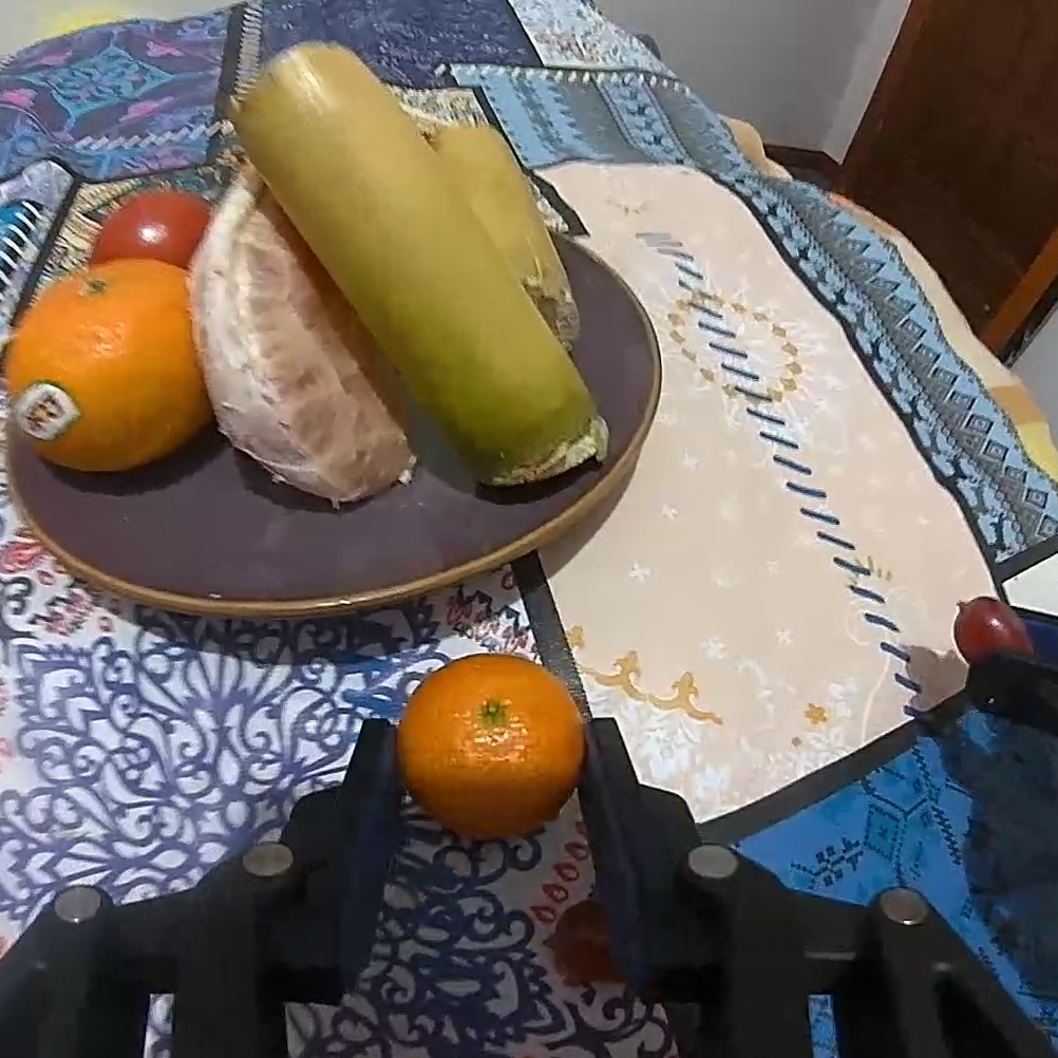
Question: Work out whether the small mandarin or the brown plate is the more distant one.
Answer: the brown plate

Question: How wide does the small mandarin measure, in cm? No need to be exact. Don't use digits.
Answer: three centimetres

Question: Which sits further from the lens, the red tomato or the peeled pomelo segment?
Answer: the red tomato

